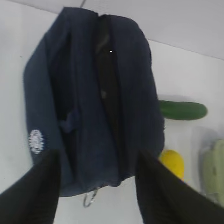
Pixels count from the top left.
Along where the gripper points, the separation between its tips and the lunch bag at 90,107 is 0.133 m.
